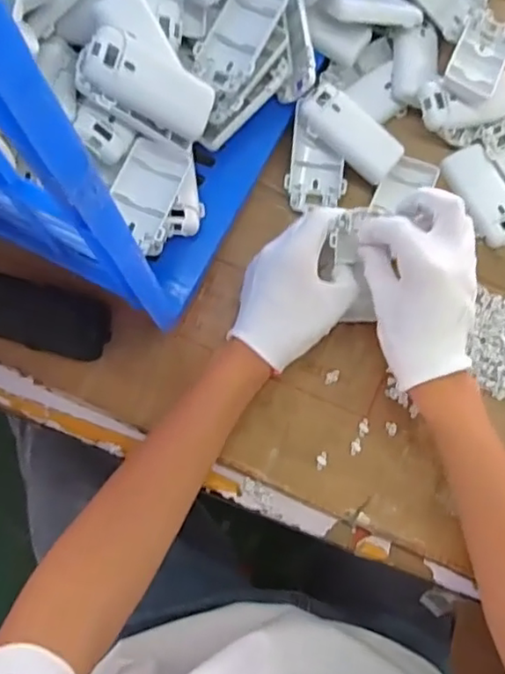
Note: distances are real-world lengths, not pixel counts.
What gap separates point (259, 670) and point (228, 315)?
27.9cm

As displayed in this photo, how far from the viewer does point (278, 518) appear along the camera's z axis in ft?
1.582

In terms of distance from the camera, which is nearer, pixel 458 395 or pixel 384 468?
pixel 458 395

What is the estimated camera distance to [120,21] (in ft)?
1.485

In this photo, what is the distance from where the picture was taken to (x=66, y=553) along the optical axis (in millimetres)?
414

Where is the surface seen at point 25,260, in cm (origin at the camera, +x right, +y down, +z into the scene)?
(-18.6, -6.2, 51.4)

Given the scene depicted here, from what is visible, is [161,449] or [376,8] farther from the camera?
[376,8]

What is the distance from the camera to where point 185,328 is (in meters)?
0.515

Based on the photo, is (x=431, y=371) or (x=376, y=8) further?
(x=376, y=8)

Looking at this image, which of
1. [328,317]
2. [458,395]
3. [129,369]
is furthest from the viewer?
[129,369]

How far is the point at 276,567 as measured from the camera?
38.20 inches

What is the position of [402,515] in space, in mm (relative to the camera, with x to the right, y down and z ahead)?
(122, 145, 472)

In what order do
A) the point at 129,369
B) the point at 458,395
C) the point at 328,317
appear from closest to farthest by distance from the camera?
the point at 458,395 → the point at 328,317 → the point at 129,369

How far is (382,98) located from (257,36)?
0.127 meters

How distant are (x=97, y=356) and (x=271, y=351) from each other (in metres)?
0.150

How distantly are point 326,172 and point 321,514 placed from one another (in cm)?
29.3

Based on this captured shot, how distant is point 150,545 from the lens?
0.432m

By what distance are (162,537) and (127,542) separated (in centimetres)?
2.6

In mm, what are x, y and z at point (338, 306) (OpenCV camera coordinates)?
(66, -23, 460)

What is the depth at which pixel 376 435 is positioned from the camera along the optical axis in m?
0.485

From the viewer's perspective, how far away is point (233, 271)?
1.730 feet

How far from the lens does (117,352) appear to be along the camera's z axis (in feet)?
1.684

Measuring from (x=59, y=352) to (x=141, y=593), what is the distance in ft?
0.673
